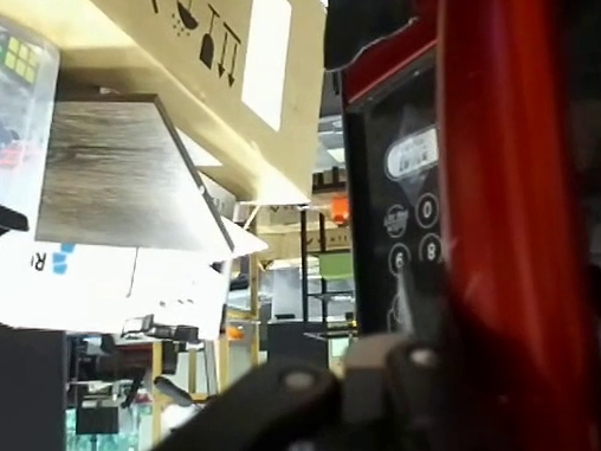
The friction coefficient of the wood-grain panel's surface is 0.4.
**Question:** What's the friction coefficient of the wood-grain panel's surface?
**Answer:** 0.4

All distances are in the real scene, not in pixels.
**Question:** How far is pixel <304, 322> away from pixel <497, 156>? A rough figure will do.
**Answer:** 383 centimetres.

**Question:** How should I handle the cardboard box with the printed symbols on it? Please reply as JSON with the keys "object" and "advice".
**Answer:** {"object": "cardboard box with printed symbols", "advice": "Support it from beneath with a steady grip, avoid squeezing or dropping it, and check the printed handling symbols before turning it over."}

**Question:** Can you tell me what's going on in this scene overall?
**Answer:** The view looks upside down and shows a cluttered indoor workspace, with a glossy red appliance with a black number keypad close to the camera on the right. Cardboard boxes and a wood-grain panel are on the left, and shelves and equipment fill the background. Dark, blurry parts, probably the gripper, show at the bottom edge.

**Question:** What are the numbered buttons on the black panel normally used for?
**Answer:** Entering numbers or settings

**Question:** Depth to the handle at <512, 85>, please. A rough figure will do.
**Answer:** 14 centimetres.

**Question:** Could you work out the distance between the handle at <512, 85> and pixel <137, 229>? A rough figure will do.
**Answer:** 110 centimetres.

